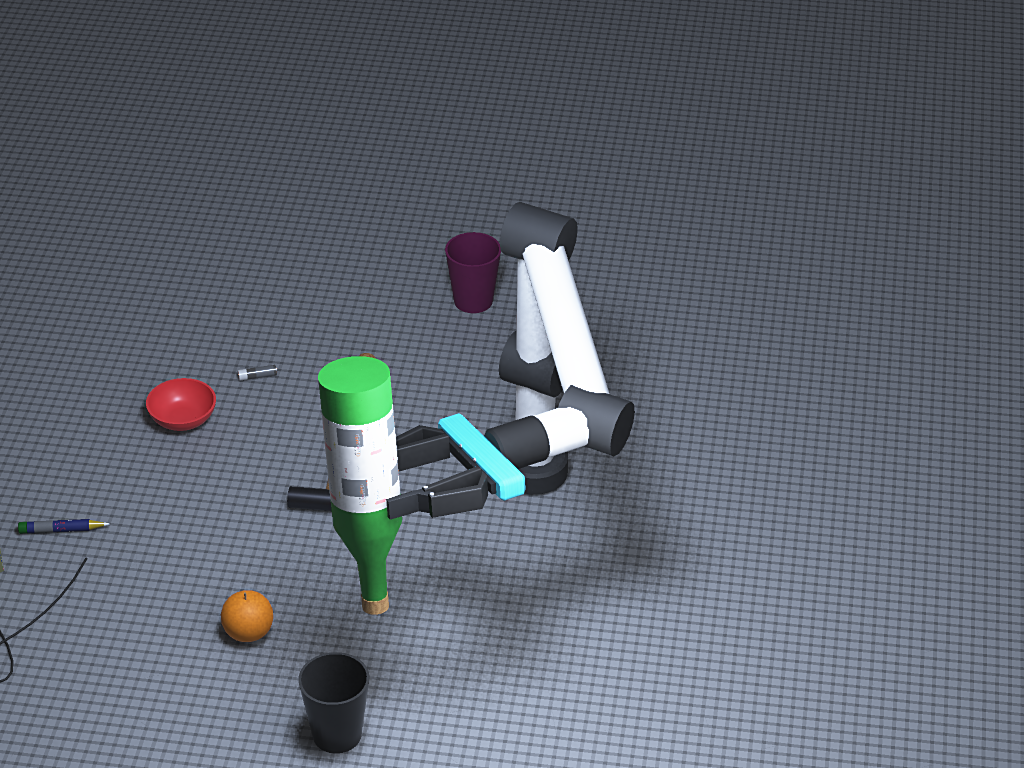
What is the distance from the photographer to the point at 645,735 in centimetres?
293.2

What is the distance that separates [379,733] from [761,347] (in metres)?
0.841

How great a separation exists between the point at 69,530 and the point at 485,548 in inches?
20.18

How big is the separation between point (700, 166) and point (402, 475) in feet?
2.575

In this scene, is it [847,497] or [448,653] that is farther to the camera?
[847,497]

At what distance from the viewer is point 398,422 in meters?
3.336

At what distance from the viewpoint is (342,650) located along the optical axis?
3.030 meters

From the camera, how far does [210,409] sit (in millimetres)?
3306

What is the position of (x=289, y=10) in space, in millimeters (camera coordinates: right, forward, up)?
(-352, 4077, 591)

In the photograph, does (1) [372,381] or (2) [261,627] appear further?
(2) [261,627]

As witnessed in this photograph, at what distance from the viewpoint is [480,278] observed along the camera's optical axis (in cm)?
345.7

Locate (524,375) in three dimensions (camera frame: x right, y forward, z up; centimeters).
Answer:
(1.5, 311.9, 1.0)

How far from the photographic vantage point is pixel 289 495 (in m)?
3.195

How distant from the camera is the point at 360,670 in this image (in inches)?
113.81

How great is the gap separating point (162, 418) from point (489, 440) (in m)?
0.641

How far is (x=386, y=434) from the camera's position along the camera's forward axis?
2.728 m

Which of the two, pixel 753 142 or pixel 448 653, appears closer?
pixel 448 653

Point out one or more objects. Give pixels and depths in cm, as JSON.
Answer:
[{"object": "bowl", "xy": [181, 403], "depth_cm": 335.4}, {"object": "marker", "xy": [59, 526], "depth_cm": 316.8}]
